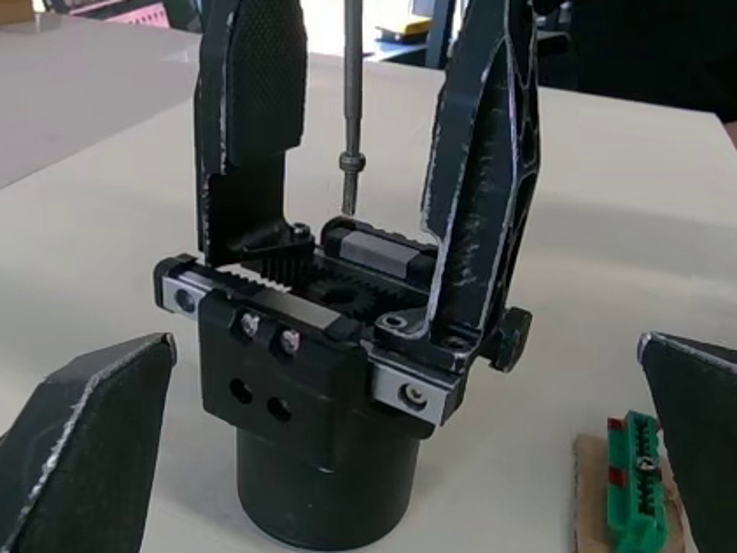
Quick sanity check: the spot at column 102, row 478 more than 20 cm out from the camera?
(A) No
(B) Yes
A
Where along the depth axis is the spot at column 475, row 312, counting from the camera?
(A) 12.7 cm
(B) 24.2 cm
A
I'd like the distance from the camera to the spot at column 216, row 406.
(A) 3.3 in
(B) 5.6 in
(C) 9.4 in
B
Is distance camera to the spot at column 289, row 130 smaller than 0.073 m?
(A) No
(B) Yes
A
